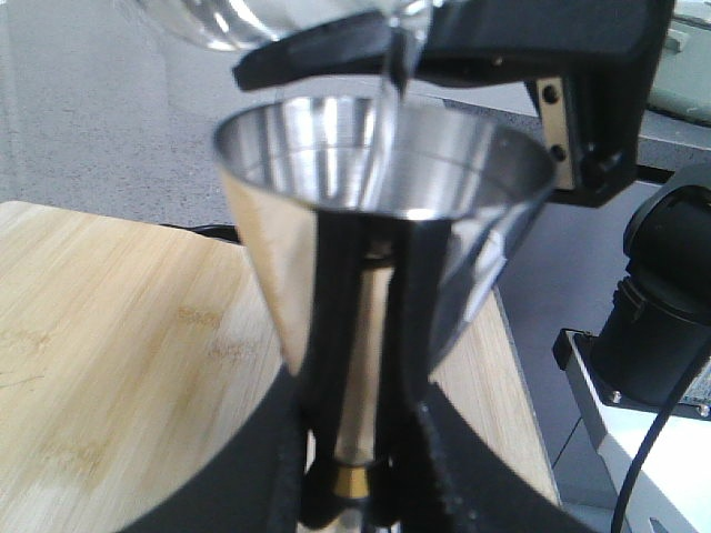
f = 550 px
3D distance between point (x=33, y=187) and point (x=599, y=373) - 42.2 centimeters.
depth margin point (x=599, y=373) over point (x=187, y=277) - 14.8 centimeters.
point (x=357, y=404) to point (x=144, y=132) straight line - 43.4 centimeters.
point (x=144, y=132) z distance from camera - 46.1 centimeters.
point (x=33, y=187) vs point (x=357, y=404) farther - Point (x=33, y=187).
point (x=288, y=408) observed depth - 8.5 centimeters.
